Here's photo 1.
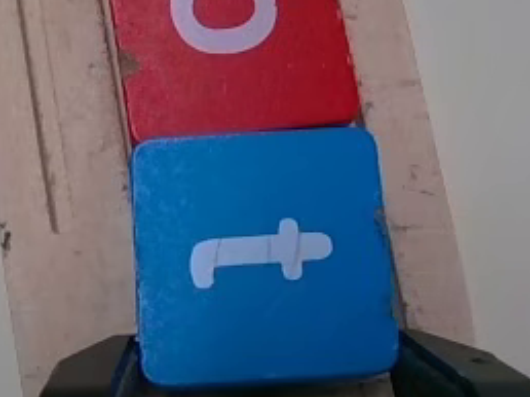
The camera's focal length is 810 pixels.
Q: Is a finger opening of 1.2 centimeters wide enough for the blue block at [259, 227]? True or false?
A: False
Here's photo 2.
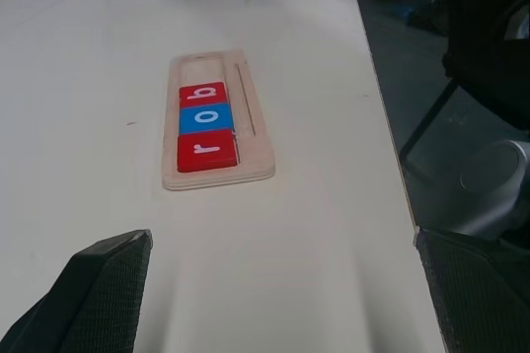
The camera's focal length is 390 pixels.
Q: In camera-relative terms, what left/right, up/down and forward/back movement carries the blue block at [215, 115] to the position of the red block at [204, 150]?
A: 0.4 centimeters to the left, then 2.5 centimeters down, then 2.5 centimeters back
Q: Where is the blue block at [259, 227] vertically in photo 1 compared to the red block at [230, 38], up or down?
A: Down
